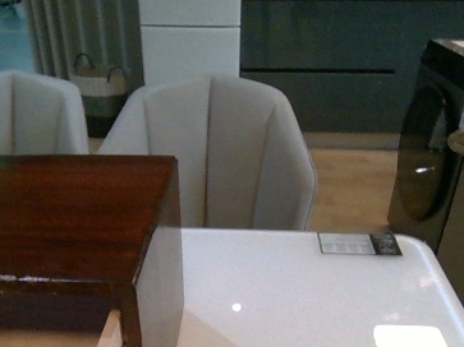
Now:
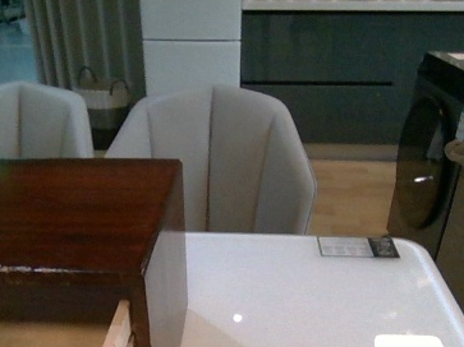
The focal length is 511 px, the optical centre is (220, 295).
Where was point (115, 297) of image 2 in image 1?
[106, 306]
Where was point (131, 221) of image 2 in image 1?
[122, 224]
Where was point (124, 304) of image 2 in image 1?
[115, 314]
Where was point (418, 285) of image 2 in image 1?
[421, 284]
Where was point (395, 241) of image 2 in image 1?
[397, 238]
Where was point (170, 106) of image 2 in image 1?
[167, 96]
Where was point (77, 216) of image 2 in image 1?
[66, 219]
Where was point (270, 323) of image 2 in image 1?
[269, 324]
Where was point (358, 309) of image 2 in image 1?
[359, 309]
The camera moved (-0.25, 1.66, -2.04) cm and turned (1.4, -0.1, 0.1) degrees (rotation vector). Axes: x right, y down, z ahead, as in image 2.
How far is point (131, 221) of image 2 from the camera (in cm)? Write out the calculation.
In image 1: (122, 224)
Lens distortion: small
Corrected for the turn = (122, 224) rotated by (-1.4, 0.1, -0.1) degrees = (123, 237)
Disparity in y = 237 - 221 = 16 px
Pixels from centre = 237 - 295 = -58 px
Depth = (focal length * move down - pixels from centre * move ahead) / disparity = (511 * 1.66 - (-58) * (-2.04)) / 16 = (848.26 - 118.32) / 16 = 729.94 / 16 = 45.6 cm
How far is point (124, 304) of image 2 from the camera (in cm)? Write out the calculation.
In image 1: (115, 314)
Lens distortion: small
Corrected for the turn = (115, 314) rotated by (-1.4, 0.1, -0.1) degrees = (116, 327)
Disparity in y = 327 - 304 = 23 px
Pixels from centre = 327 - 295 = 32 px
Depth = (focal length * move down - pixels from centre * move ahead) / disparity = (511 * 1.66 - 32 * (-2.04)) / 23 = (848.26 - (-65.28)) / 23 = 913.54 / 23 = 39.7 cm
